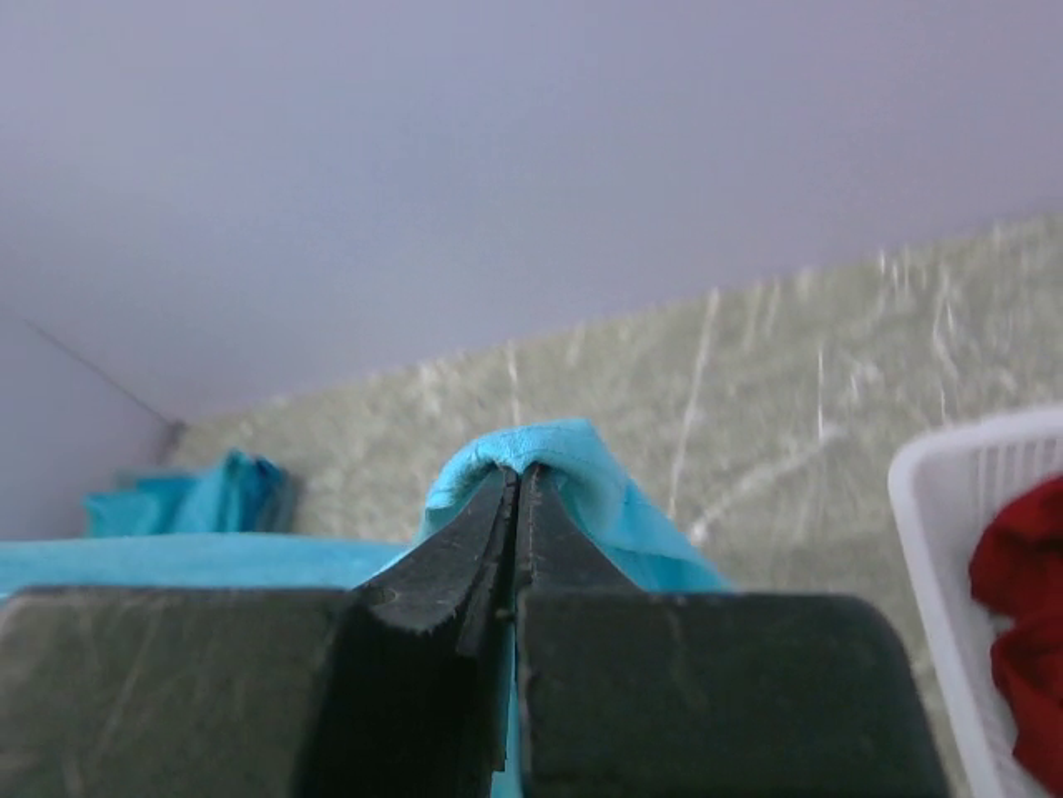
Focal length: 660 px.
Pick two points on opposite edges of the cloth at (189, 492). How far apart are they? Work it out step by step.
Actual span ≈ 23.6 cm
Edge pixels: (86, 497), (289, 489)
Apparent span = √((289 - 86)² + (497 - 489)²) = 203 px
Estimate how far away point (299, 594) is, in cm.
3.4
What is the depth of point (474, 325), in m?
0.769
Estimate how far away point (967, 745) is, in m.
0.318
